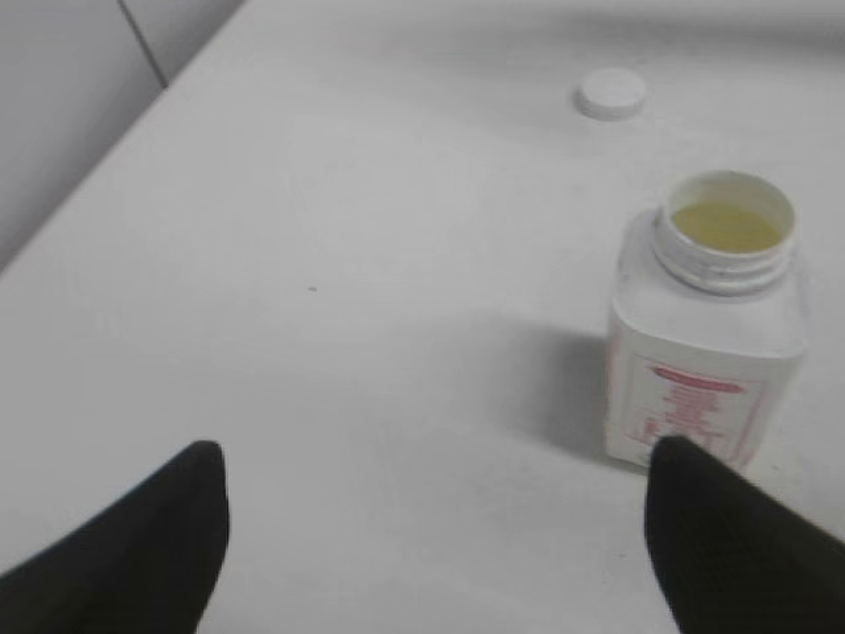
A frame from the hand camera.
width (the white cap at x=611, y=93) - 4.2 cm
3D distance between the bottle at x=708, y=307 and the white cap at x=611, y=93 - 26.3 cm
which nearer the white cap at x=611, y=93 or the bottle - the bottle
